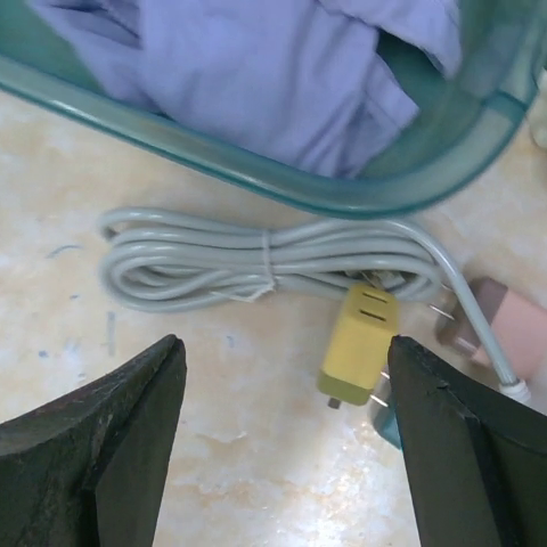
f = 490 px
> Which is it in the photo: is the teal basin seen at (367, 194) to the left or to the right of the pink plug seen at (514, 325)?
left
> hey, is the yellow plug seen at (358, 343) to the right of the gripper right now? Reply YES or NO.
YES
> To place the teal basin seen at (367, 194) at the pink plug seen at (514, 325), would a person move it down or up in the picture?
down
